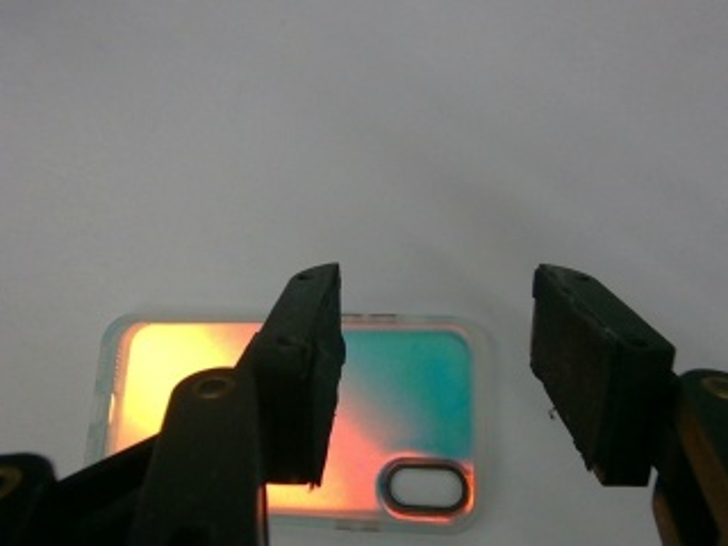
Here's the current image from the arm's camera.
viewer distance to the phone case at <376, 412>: 18.5 centimeters
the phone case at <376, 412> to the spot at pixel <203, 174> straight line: 12.7 centimeters
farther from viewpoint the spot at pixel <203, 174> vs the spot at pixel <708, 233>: the spot at pixel <203, 174>
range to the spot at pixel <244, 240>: 21.1 centimeters
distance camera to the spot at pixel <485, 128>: 20.6 centimeters
